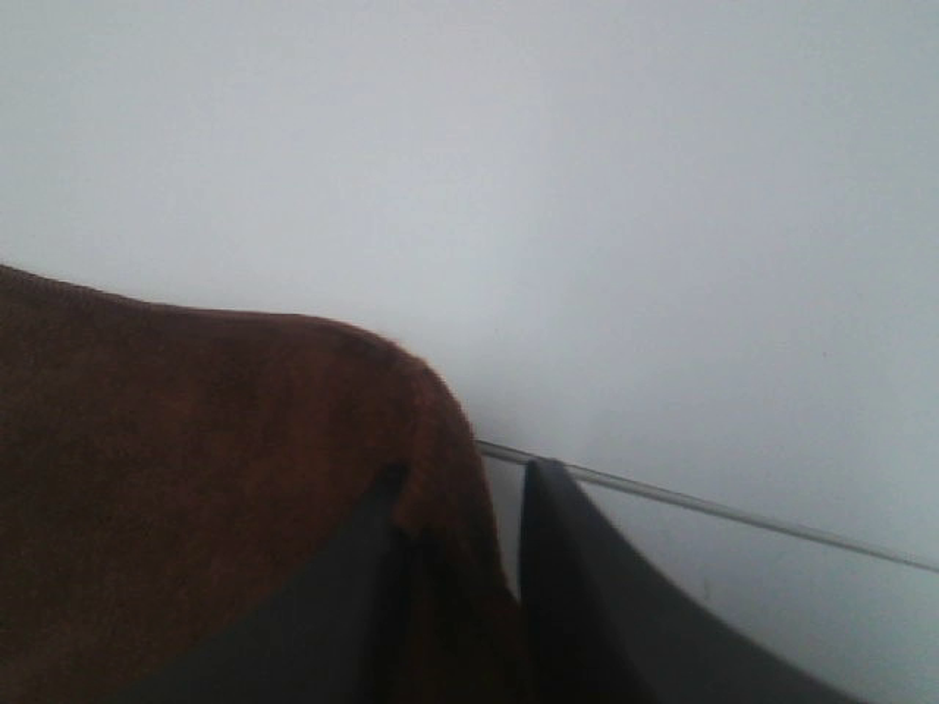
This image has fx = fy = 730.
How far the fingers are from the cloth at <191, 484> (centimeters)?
11
